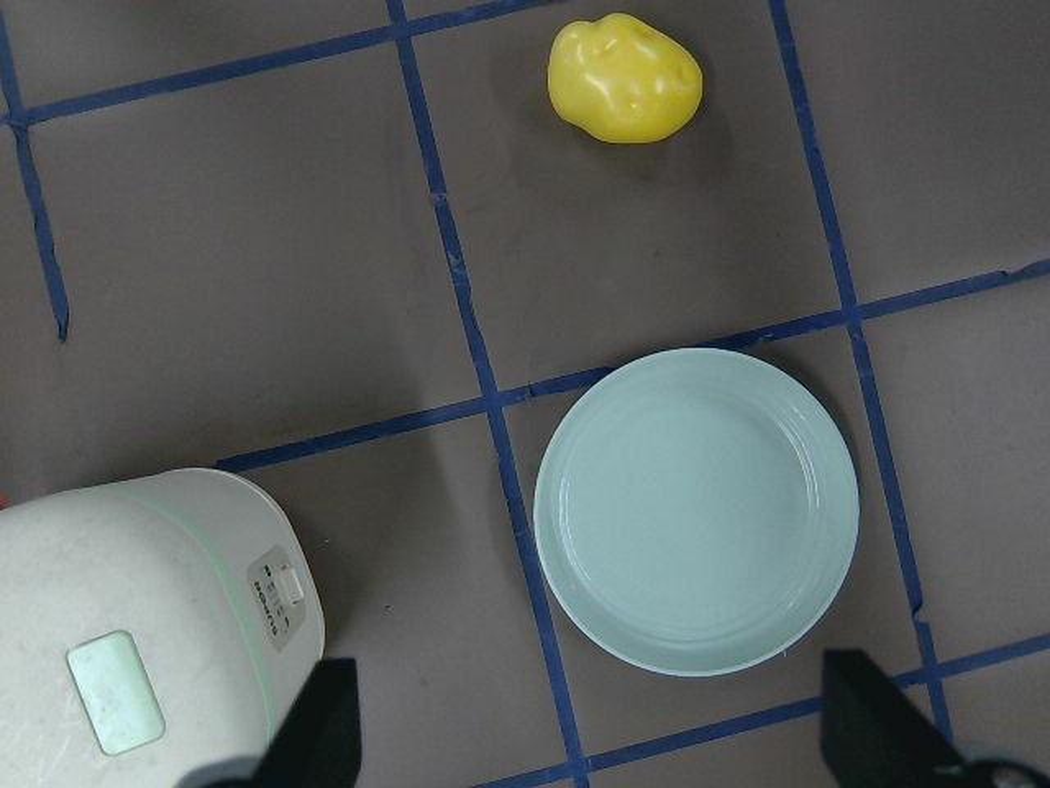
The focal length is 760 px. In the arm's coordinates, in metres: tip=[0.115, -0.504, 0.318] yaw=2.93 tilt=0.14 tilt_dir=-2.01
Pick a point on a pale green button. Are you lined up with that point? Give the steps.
Pale green button: pixel (122, 706)
Spot straight below the gripper: (536, 513)
Gap right in the image ≈ -0.167 m
Gap up in the image ≈ -0.052 m
Image right, in the arm's axes = (cos(yaw), sin(yaw)) = (cos(2.93), sin(2.93)) = (-0.978, 0.210)
Image up, in the arm's axes = (-sin(yaw), cos(yaw)) = (-0.210, -0.978)
Move = gap right × image right + gap up × image up = -0.167 × (-0.978, 0.210) + (-0.052) × (-0.210, -0.978) = (0.174, 0.016) m
Goal = tip + move = (0.115, -0.504) + (0.174, 0.016) = (0.289, -0.488) m
Distance to move = √(0.174² + 0.016²) = 0.175 m
Lined up (within 0.02 m)? 0.175 ≥ 0.02, so no
